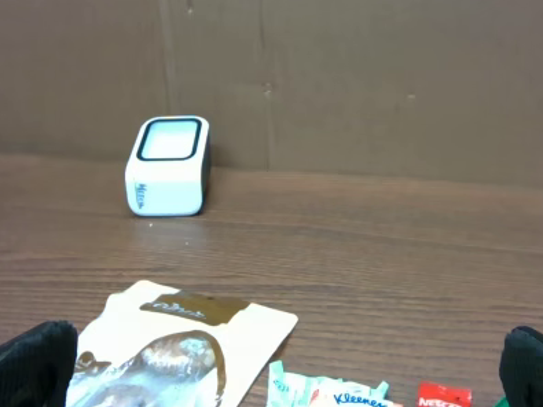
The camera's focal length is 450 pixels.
**Question:** pointing at the snack bag at x=441, y=400: required horizontal and vertical move
**Answer:** 0.10 metres to the right, 0.17 metres down

**Question:** Please report the distance between the fingertips and the brown label at x=213, y=311.
**Answer:** about 0.29 metres

**Question:** remaining gripper advance to the snack bag at x=441, y=400?
**Answer:** about 0.13 metres

